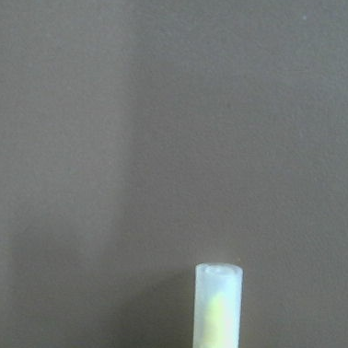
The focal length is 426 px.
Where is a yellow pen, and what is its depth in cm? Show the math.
Pixel: (217, 335)
Edge pixels: (193, 335), (238, 338)
Size in the image = sqrt((238 - 193)^2 + (338 - 335)^2) = 45 px
Real size ≈ 1.5 cm
Distance = focal length * real size / size in the image = 426 * 1.5 / 45 = 14.2 cm
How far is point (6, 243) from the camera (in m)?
0.150
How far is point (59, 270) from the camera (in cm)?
15.1
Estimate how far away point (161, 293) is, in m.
0.152
